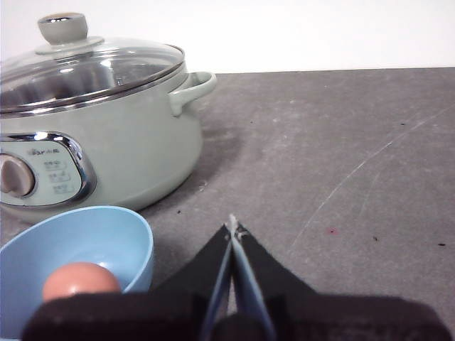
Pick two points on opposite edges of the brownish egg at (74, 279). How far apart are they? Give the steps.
True size: about 5.0 cm
Opposite edges: (44, 284), (113, 274)
Apparent size = sqrt((113 - 44)^2 + (284 - 274)^2) = 70 px
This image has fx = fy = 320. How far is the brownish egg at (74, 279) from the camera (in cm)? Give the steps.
Depth = focal length * true size / apparent size = 320 * 5.0 / 70 = 22.9 cm
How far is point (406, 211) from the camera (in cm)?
31.6
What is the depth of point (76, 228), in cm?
27.6
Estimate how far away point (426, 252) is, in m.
0.27
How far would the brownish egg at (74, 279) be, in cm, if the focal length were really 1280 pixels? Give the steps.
Depth = focal length * true size / apparent size = 1280 * 5.0 / 70 = 91.4 cm
